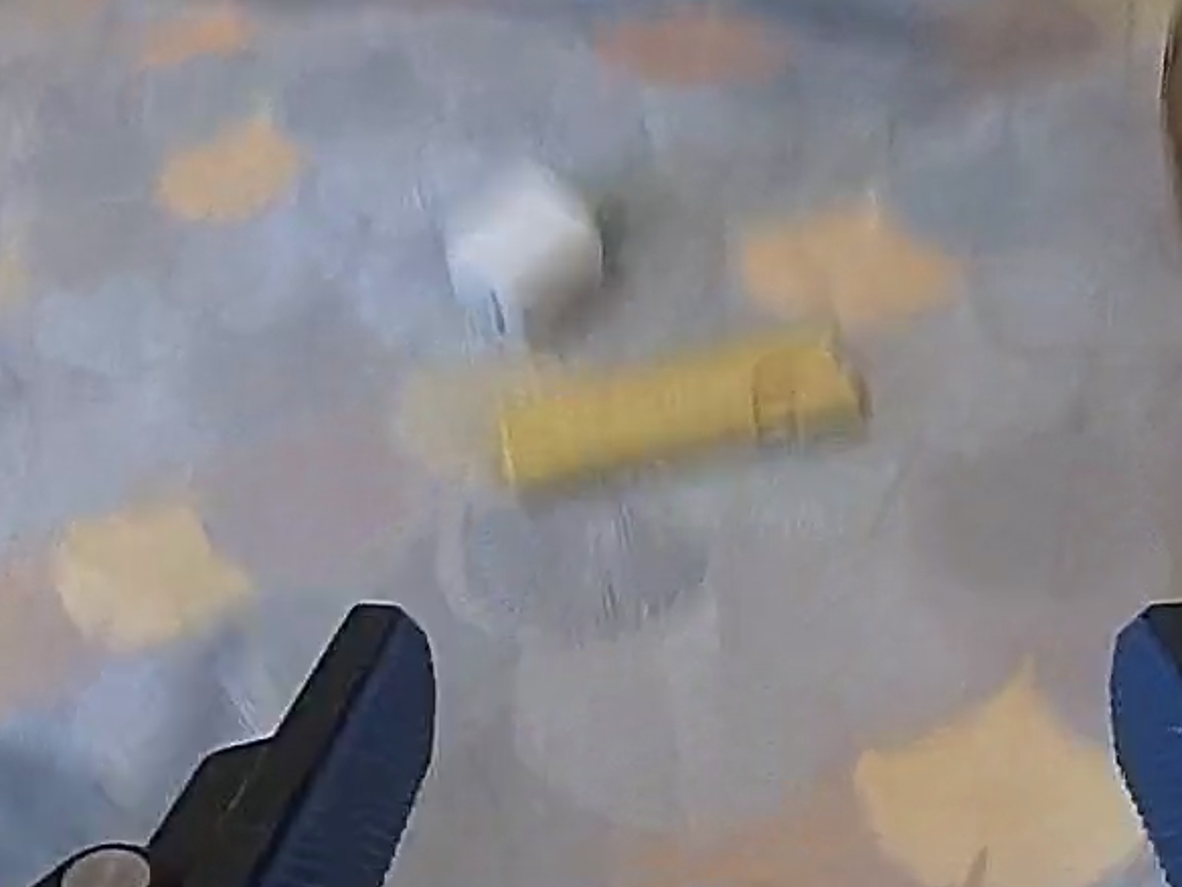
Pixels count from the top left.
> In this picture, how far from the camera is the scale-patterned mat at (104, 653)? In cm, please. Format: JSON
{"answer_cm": 23.7}
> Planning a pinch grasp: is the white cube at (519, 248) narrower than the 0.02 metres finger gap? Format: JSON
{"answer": false}
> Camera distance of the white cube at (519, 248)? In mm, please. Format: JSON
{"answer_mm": 291}
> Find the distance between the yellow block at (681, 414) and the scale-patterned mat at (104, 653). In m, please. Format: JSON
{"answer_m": 0.139}
